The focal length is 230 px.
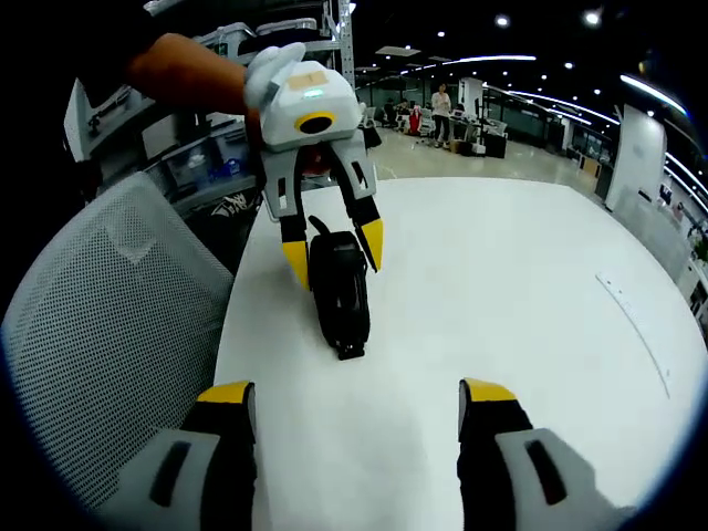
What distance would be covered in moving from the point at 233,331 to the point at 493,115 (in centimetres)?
648.1

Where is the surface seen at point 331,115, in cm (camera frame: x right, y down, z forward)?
(-1.7, -10.3, 12.7)

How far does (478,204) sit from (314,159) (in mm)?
386

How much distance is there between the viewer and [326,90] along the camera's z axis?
0.114 metres

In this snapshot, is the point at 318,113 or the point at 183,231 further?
the point at 183,231

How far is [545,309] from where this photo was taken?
0.720ft

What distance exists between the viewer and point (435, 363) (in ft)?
0.628

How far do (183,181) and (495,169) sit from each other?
4298 millimetres

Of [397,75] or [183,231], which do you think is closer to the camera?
[183,231]

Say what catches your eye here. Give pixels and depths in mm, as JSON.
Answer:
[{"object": "tape measure", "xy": [336, 283], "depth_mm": 180}]

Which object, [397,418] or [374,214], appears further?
[374,214]

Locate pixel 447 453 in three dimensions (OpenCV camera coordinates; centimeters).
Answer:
(6.7, 13.5, 12.9)

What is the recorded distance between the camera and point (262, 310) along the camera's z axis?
250 mm

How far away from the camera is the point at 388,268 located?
29.4 centimetres

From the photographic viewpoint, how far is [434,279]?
274 millimetres

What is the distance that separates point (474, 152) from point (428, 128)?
131.1 centimetres

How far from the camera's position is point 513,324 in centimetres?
21.1

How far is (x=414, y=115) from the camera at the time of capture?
452.5 cm
